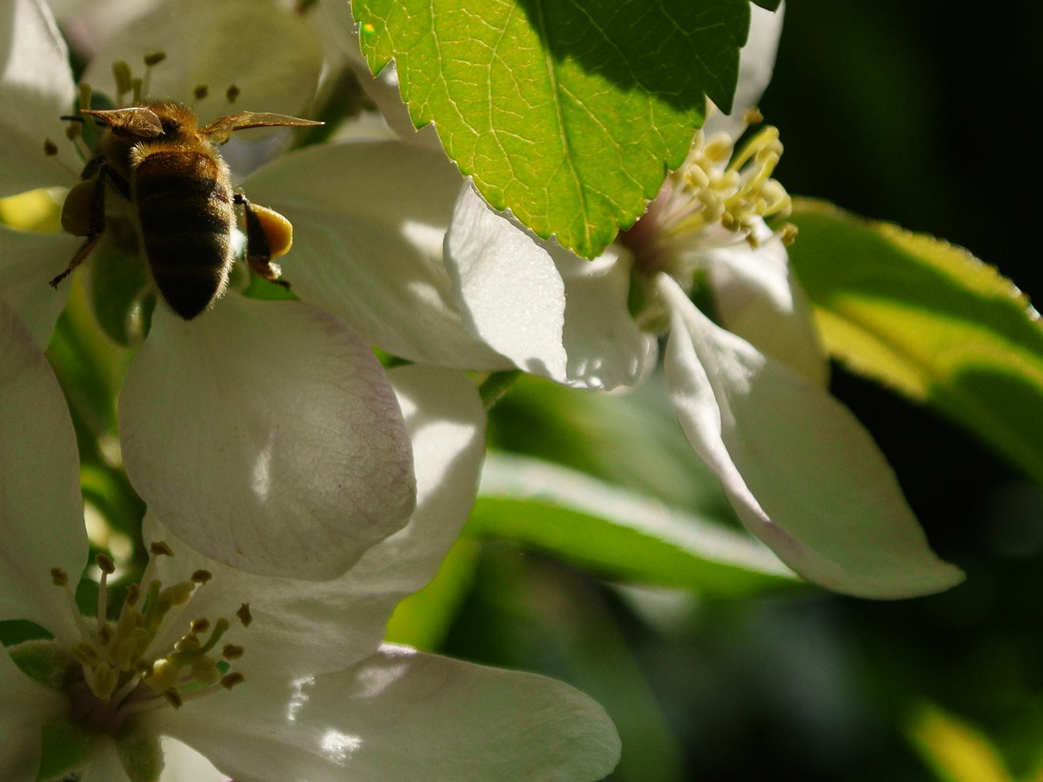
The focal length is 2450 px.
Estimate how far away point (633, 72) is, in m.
0.096
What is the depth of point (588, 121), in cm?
9.6
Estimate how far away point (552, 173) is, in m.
0.096
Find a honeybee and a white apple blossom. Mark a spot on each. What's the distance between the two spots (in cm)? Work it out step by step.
Honeybee: at (176, 201), depth: about 10.9 cm
White apple blossom: at (3, 134), depth: about 11.5 cm
Difference across the image: about 0.9 cm
Depth difference = 11.5 - 10.9 = 0.6 cm
Distance = sqrt(difference across the image^2 + depth difference^2) = sqrt(0.9^2 + 0.6^2) = 1.1 cm
